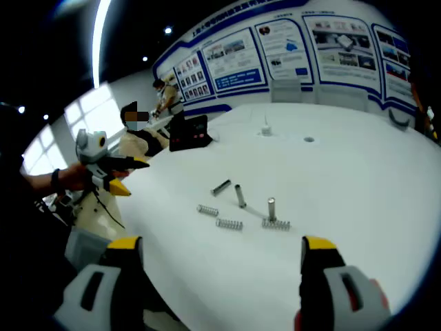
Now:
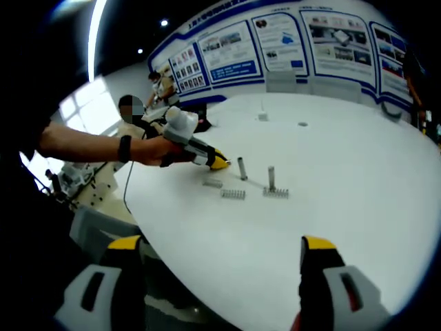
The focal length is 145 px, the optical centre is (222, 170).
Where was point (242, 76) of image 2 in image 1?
[246, 85]
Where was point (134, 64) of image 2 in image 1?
[139, 72]
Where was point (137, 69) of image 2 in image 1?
[142, 76]
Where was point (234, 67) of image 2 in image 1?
[239, 75]
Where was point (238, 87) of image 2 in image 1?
[243, 96]
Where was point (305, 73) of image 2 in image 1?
[310, 81]
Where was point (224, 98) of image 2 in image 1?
[229, 107]
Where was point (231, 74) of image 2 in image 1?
[235, 82]
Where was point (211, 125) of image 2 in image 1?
[212, 140]
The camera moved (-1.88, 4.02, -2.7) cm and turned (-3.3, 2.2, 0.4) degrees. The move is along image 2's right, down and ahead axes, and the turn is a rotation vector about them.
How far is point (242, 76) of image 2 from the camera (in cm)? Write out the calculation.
Match in image 1: (246, 85)
Lens distortion: too large to triangulate
Depth ~ 212.9 cm
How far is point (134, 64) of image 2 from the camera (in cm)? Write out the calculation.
Match in image 1: (139, 72)
Lens distortion: too large to triangulate
Depth ~ 287.9 cm
